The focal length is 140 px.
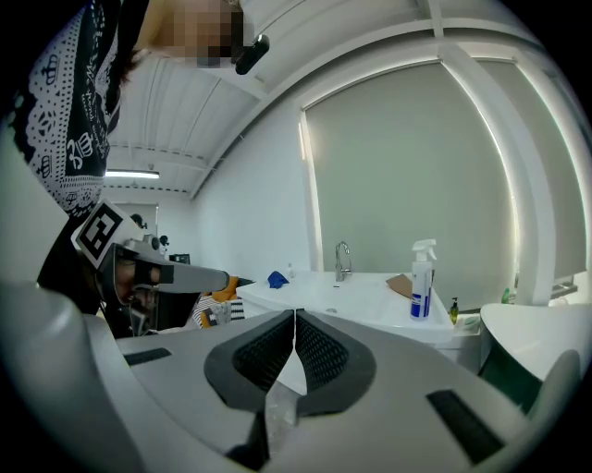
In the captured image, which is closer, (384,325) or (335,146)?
(384,325)

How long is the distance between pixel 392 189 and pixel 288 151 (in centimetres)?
99.7

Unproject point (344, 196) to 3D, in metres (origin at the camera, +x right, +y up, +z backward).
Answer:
(0.398, 0.361, -1.053)

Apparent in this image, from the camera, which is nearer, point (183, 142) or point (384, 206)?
point (384, 206)

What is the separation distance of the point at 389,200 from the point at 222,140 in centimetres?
273.9

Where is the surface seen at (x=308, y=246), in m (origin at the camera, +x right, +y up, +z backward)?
(0.105, -0.042, -1.096)

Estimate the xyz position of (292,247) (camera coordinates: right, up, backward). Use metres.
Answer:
(-0.022, -0.054, -1.198)

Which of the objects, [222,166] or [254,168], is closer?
[254,168]

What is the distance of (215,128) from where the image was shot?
65.88 inches

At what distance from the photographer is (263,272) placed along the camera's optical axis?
58.55 inches

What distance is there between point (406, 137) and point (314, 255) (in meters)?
1.178

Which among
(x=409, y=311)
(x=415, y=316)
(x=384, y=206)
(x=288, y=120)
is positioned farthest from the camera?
(x=288, y=120)

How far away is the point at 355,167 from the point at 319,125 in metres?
0.659

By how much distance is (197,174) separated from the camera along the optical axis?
2.828 metres

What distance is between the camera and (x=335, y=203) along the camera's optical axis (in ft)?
3.636

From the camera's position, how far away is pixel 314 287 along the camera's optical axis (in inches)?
33.50

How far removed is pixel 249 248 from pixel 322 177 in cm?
115.2

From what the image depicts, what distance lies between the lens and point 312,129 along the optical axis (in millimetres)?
1210

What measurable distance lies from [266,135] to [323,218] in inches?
49.46

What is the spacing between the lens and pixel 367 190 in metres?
0.933

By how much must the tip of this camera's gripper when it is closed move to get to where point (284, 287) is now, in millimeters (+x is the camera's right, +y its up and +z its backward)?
(-64, -255, -773)

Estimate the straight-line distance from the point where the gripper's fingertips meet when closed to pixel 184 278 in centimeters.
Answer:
11.4

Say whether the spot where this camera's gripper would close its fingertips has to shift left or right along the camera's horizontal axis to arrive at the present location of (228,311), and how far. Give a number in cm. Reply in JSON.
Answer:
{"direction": "left", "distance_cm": 58.3}

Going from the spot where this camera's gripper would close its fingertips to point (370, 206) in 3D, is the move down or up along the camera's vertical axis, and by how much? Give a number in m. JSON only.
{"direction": "up", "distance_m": 0.307}

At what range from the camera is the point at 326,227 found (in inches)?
45.90

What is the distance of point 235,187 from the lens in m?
1.872

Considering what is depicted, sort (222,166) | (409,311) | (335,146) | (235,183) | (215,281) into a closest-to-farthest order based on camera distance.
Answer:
(215,281) < (409,311) < (335,146) < (235,183) < (222,166)
